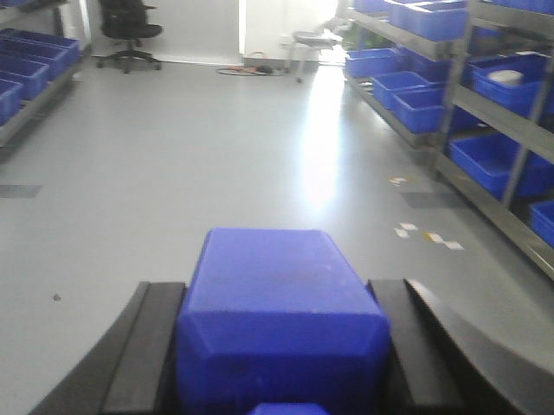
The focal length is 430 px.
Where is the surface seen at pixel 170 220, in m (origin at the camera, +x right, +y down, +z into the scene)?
(-0.485, 0.129, 1.973)

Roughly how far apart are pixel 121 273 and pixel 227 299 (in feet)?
5.468

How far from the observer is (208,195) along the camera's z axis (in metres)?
2.199

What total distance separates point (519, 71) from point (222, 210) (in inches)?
62.03

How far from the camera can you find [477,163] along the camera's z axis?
214.5 cm

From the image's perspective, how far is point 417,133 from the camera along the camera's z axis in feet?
8.680

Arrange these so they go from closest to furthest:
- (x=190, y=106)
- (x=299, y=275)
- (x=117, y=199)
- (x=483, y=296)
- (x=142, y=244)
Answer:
1. (x=299, y=275)
2. (x=483, y=296)
3. (x=142, y=244)
4. (x=117, y=199)
5. (x=190, y=106)

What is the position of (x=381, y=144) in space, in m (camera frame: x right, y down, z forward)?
(0.723, -0.332, 2.967)

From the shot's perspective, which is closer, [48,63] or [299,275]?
[299,275]

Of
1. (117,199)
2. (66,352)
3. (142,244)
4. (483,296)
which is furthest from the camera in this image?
(117,199)

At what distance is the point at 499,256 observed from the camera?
6.101 feet

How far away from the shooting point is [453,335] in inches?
3.29

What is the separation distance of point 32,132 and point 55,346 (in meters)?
1.897

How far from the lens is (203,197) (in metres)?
2.187

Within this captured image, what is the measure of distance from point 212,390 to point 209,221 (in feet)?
6.344

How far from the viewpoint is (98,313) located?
1444 millimetres

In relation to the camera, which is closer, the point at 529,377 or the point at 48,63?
the point at 529,377

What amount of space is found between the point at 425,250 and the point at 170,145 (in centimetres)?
169.2

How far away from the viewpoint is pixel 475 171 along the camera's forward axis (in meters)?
2.166

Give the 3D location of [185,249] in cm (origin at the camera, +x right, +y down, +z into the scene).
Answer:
(-37.8, 23.6, 178.7)

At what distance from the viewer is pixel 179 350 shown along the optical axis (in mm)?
83

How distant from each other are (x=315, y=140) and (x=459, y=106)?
97.7 centimetres

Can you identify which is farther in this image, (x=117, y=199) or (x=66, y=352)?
(x=117, y=199)
